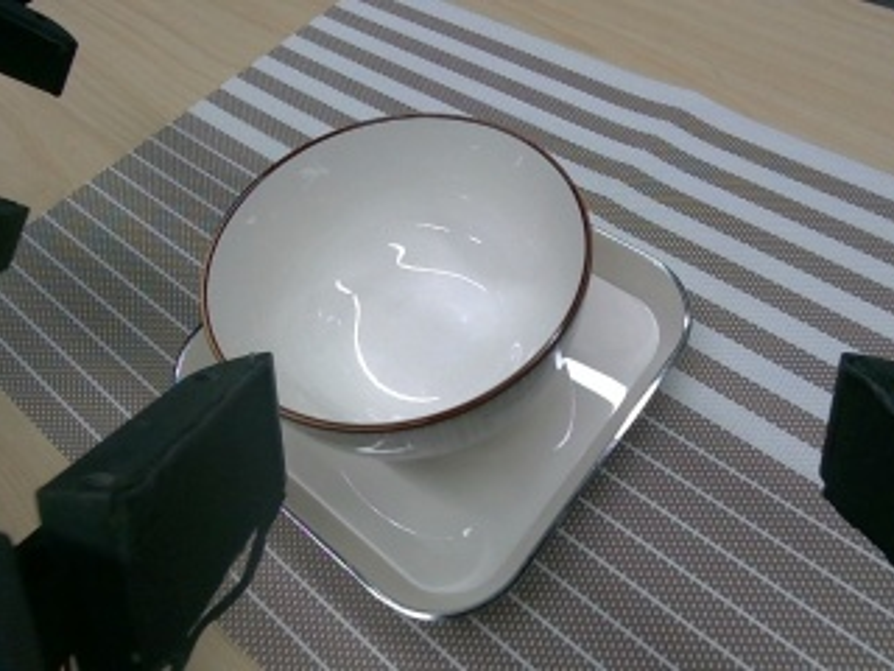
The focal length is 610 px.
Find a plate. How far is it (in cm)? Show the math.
Pixel: (437, 524)
Edge pixels: (326, 547), (688, 329)
Size in the image = √((688 - 326)² + (547 - 329)²) = 423 px
True size ≈ 14.3 cm
Depth = focal length · true size / size in the image = 610 · 14.3 / 423 = 20.6 cm
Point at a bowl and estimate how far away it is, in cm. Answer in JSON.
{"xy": [423, 216], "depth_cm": 21.5}
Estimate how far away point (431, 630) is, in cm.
18.8
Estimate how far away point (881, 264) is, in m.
0.245
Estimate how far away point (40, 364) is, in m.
0.250
